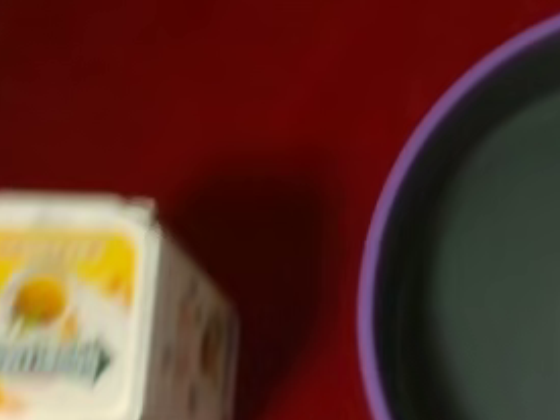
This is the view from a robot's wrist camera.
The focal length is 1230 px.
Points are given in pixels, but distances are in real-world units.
**Question:** So how far is the point at 345,119 from the point at 341,135?
**Answer:** About 0.5 cm

**Question:** The point at 381,270 — depth?
**Answer:** About 28.7 cm

**Question:** How far is the point at 269,294 from me, looking through this camera?
**Answer:** About 32.2 cm

**Question:** How far off is the point at 286,239 from whoever took this picture?
**Answer:** About 32.6 cm

**Question:** Estimate the distance from the camera to the point at 345,119.
**Answer:** About 33.2 cm

**Question:** I want to know how far the point at 477,113 is from the camera.
**Answer:** About 30.7 cm

